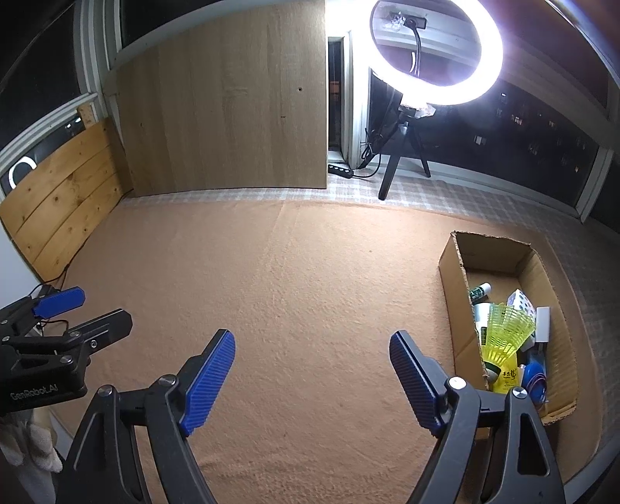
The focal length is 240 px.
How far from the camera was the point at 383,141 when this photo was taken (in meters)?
0.440

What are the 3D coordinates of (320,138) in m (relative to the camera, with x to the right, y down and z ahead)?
(0.018, -0.250, 0.408)

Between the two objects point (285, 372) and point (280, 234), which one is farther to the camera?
point (280, 234)

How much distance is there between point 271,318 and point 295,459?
6.57 inches

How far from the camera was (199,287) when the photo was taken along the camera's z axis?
1.056 feet

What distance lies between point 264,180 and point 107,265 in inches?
15.30

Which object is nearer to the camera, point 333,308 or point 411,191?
point 333,308

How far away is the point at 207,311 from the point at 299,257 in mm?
151

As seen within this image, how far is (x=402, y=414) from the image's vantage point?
200 millimetres

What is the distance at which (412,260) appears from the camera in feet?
1.098

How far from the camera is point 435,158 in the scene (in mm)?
518

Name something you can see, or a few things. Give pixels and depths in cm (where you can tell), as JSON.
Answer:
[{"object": "yellow shuttlecock", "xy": [504, 333], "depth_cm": 17.5}, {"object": "wood panel", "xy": [225, 101], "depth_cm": 37.4}, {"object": "cardboard box", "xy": [452, 279], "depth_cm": 26.7}, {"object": "yellow packet", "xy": [506, 378]}, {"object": "white block", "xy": [543, 324]}, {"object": "green-and-white tube", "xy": [479, 292], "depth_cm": 26.1}]

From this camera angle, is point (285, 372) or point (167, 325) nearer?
point (285, 372)

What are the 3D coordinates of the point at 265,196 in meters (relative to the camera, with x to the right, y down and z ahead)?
(-0.093, -0.149, 0.468)

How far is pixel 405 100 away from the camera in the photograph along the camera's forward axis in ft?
1.123

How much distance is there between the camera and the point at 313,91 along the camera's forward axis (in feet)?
1.150

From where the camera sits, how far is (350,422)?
0.202 metres

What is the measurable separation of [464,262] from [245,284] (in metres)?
0.320
